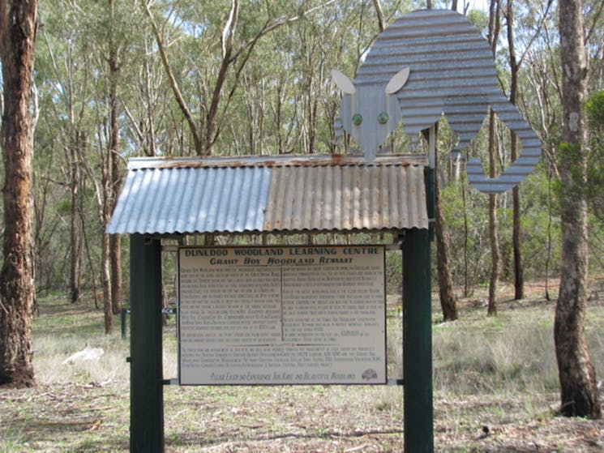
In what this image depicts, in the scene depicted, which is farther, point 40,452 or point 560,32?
point 560,32

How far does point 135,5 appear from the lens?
1889 cm

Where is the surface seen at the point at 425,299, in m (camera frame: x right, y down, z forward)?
(0.96, 0.57, 5.11)

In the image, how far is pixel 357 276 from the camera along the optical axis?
529 cm

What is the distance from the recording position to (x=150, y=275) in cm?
535

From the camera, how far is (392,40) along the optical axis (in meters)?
5.32

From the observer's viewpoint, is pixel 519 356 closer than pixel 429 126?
No

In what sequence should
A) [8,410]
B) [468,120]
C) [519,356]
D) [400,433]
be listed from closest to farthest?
[468,120], [400,433], [8,410], [519,356]

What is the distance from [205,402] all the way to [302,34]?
71.1ft

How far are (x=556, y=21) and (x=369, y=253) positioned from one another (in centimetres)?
2525

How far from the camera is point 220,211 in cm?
507

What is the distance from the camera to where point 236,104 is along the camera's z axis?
1192 inches

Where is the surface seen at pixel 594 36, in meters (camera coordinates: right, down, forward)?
(12.32, -8.02, 27.75)

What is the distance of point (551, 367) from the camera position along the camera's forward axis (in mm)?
9000

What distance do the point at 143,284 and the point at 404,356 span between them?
7.07 feet

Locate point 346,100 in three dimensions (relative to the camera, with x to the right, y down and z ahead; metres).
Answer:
(0.36, -1.02, 5.30)

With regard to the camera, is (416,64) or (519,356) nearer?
(416,64)

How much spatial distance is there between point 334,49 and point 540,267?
41.8 ft

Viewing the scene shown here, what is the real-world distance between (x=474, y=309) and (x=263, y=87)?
15.1 meters

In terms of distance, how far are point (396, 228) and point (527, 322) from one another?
11.3 m

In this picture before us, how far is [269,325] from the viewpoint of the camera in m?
5.33

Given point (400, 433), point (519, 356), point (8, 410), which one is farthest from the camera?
point (519, 356)

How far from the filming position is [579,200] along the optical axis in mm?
5750
